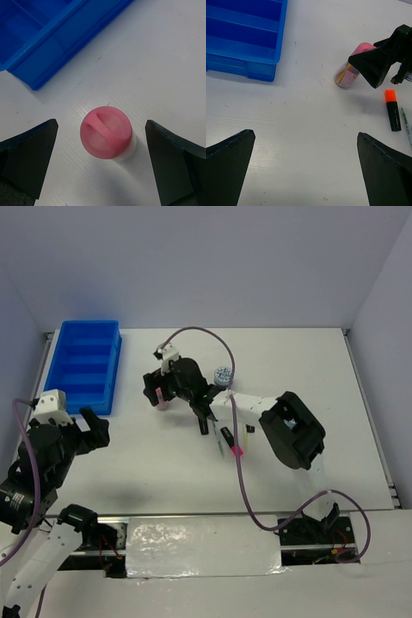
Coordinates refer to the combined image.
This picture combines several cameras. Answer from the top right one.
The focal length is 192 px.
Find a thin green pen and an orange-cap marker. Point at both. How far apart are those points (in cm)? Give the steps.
Thin green pen: pixel (409, 134), depth ≈ 46.7 cm
Orange-cap marker: pixel (393, 110), depth ≈ 46.2 cm
Gap in the image plane ≈ 7.1 cm
Depth gap = 46.7 - 46.2 = 0.5 cm
Total distance = √(gap in the image plane² + depth gap²) = √(7.1² + 0.5²) = 7.1 cm
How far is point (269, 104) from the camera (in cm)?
40.3
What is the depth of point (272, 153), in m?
0.374
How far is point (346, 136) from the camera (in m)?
0.425
